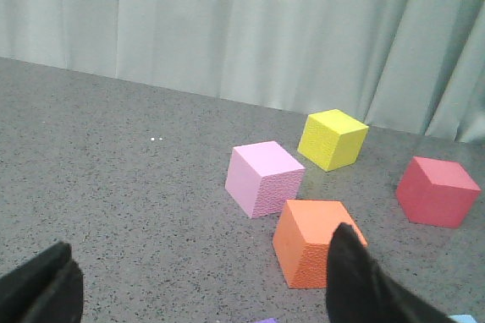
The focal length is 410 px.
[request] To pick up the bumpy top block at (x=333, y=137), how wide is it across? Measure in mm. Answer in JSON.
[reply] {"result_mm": 83}
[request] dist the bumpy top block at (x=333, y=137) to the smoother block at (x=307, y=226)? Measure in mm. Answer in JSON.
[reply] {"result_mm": 213}
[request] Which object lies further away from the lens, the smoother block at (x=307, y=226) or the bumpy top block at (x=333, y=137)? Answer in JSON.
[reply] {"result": "bumpy top block"}
